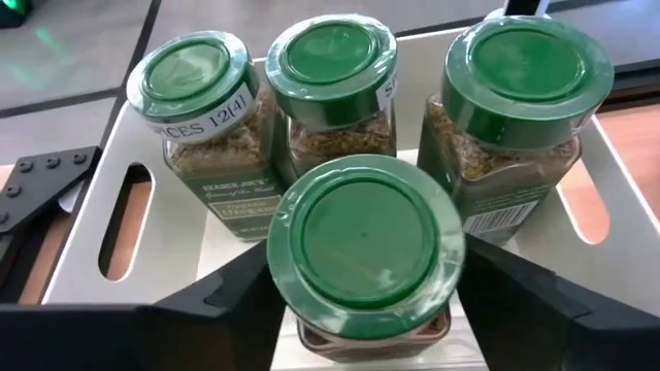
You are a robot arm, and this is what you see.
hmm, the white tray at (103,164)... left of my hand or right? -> left
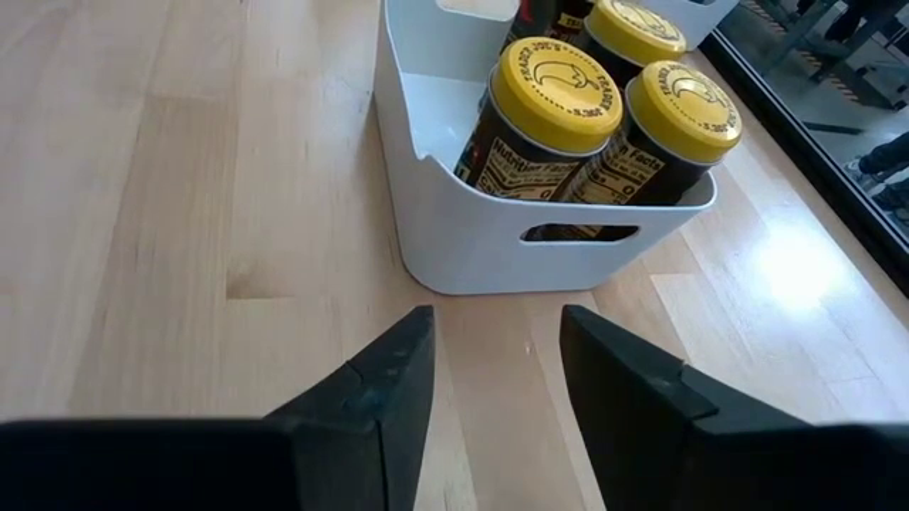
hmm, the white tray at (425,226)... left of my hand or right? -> left
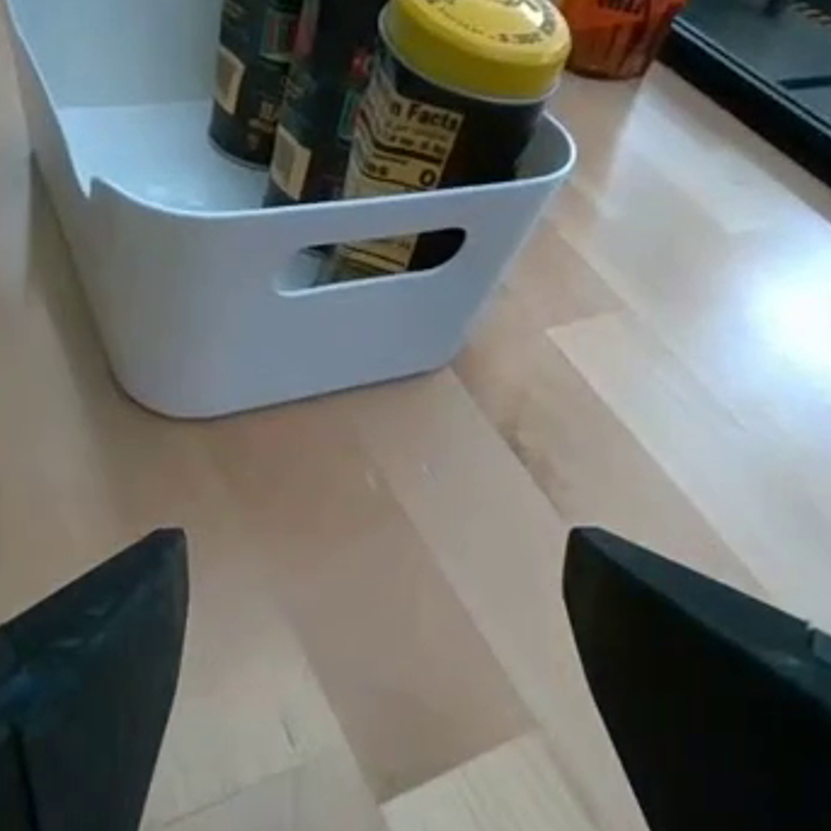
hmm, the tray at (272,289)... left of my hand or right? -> left
